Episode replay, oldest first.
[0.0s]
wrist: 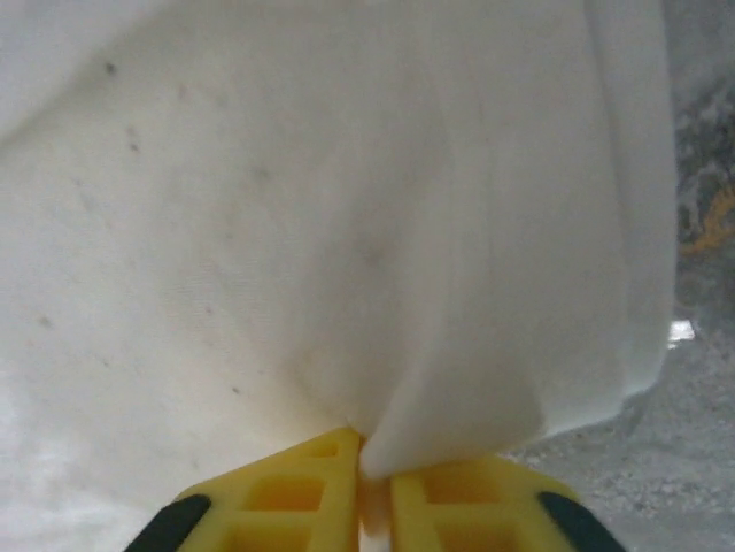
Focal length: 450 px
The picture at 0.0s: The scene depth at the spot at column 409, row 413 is 3.2 inches.
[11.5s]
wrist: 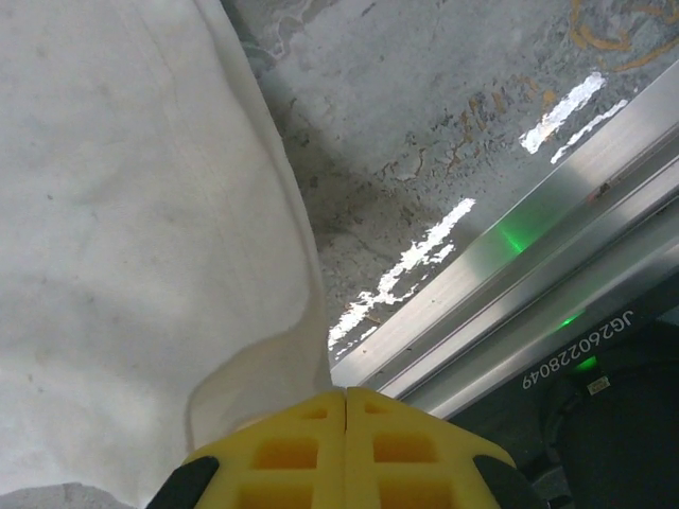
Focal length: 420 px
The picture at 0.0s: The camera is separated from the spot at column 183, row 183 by 3.3 inches.
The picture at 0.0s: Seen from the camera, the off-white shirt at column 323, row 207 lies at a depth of 3.1 inches.
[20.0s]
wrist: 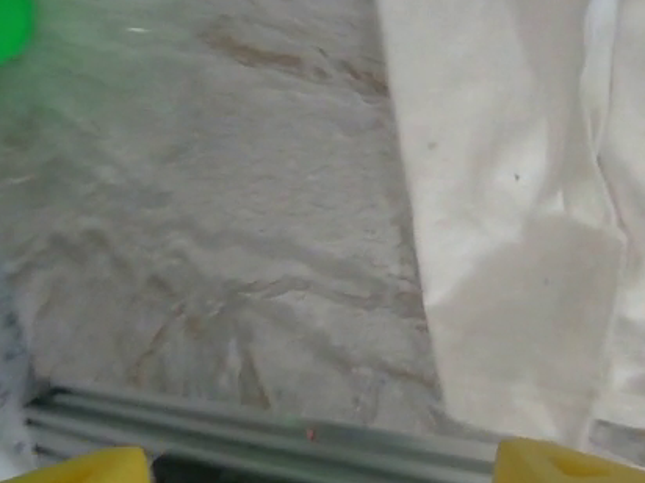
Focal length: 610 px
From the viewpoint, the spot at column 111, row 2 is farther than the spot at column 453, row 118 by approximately 4.0 inches.
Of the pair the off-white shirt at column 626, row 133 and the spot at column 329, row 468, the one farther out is the spot at column 329, row 468.
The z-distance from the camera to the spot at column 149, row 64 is 13.6 inches.
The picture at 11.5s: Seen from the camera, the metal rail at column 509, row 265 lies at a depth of 5.3 inches.
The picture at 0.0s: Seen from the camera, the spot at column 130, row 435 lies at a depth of 4.8 inches.
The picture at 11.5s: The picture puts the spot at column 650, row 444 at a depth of 4.2 inches.
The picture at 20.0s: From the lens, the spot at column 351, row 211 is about 11.4 inches away.
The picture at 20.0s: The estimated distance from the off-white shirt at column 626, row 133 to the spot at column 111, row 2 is 11.2 inches.
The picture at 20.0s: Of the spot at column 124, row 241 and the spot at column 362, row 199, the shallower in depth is the spot at column 362, row 199.
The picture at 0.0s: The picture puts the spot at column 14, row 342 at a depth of 4.6 inches.
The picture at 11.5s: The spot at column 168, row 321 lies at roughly 6.1 inches from the camera.
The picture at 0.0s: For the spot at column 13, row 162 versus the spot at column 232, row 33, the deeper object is the spot at column 13, row 162.
